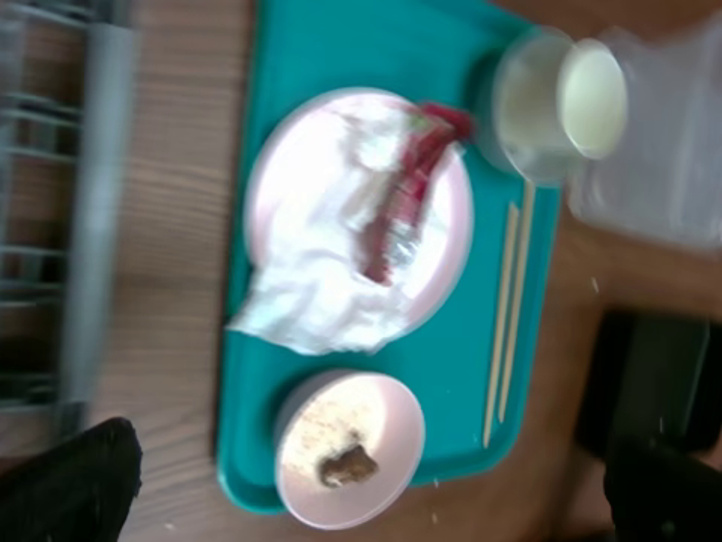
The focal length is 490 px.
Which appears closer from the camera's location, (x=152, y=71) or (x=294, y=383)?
(x=152, y=71)

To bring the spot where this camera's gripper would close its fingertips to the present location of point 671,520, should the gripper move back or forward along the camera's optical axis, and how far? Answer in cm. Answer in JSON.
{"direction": "back", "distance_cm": 2.0}

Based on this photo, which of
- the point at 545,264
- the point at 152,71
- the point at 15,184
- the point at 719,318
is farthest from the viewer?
the point at 719,318

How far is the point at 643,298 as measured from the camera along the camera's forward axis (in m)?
0.586

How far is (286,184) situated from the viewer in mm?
331

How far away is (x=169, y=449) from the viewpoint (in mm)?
338

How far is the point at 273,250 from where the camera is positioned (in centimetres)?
32.9

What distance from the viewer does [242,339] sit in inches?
13.70

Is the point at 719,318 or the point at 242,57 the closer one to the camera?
the point at 242,57

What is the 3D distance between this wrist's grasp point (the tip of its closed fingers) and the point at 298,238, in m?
0.255

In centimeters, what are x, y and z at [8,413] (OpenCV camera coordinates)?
(-20.5, 8.3, 28.7)

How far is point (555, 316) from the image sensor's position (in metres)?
0.512

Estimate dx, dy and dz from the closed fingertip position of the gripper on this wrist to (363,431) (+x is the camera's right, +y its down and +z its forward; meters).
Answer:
(0.000, 0.095, 0.296)

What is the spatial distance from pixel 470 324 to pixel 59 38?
0.367 metres

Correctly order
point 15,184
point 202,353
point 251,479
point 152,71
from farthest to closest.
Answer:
point 251,479 > point 202,353 > point 152,71 > point 15,184

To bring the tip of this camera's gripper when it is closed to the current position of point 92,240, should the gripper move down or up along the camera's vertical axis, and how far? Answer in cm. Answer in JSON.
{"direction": "up", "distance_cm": 4.7}

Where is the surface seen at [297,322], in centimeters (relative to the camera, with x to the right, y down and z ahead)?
(-4.3, 3.5, 33.3)

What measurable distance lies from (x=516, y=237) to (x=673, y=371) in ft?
1.205

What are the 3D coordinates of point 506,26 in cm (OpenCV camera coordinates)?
(12.3, -20.6, 40.6)

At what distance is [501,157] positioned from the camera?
0.389m

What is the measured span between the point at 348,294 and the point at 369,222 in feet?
0.178

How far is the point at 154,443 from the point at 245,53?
0.268 metres

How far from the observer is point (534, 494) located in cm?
54.2

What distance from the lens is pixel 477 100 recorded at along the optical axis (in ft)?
1.312

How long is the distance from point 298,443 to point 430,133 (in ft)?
0.812

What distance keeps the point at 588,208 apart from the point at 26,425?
51.3 cm

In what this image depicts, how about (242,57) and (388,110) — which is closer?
(242,57)
